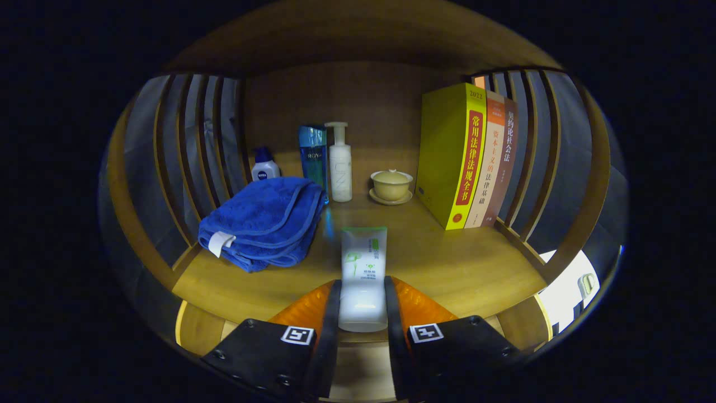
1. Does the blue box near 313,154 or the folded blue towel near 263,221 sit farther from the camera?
the blue box
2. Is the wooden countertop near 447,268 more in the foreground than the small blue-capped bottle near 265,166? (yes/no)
yes
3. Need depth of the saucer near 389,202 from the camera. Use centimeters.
around 36.9 centimeters
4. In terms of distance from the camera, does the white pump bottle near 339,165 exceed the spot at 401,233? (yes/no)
yes
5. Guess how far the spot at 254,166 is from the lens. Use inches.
around 13.6 inches
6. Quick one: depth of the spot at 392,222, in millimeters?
around 321 millimeters
